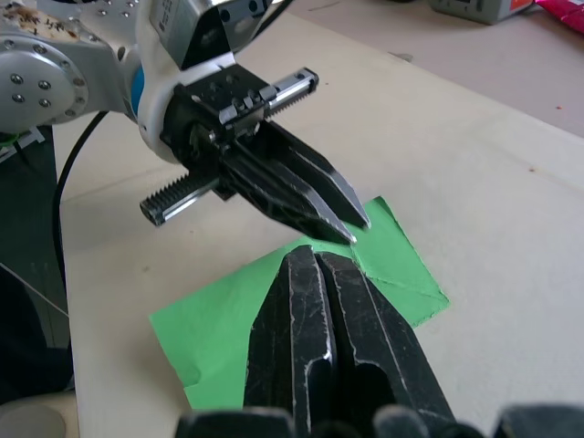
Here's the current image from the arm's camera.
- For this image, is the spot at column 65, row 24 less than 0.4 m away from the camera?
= yep
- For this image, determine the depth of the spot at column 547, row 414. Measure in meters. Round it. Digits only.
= 0.04
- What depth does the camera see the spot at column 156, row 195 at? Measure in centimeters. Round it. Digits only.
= 16
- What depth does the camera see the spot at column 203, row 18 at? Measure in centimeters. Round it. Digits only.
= 14
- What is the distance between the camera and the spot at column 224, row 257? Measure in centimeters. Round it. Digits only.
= 23
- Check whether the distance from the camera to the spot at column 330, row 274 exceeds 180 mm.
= nope
